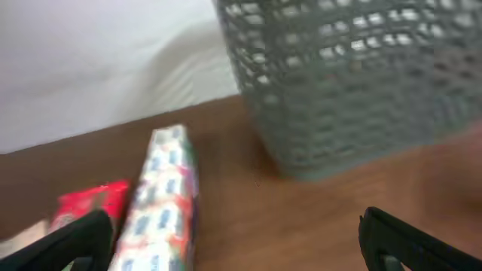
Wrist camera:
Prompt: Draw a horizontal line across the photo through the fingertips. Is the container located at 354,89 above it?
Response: yes

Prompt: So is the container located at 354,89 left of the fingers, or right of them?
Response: right

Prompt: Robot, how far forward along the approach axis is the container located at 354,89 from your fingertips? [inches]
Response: 7.6

